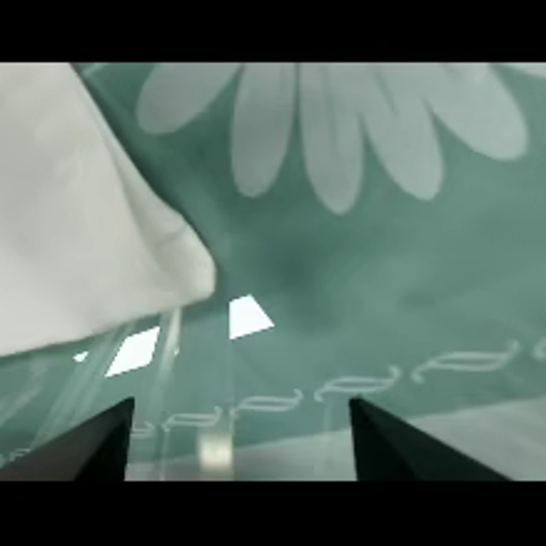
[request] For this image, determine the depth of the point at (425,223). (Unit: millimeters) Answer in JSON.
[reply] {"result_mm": 180}
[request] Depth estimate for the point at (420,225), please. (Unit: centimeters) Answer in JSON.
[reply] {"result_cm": 18.1}
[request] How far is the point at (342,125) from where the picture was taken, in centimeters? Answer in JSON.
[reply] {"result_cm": 16.5}
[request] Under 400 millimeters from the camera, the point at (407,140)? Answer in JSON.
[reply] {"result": true}
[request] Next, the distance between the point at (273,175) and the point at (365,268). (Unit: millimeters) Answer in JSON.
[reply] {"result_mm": 45}
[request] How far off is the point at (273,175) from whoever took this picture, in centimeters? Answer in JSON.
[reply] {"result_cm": 17.9}
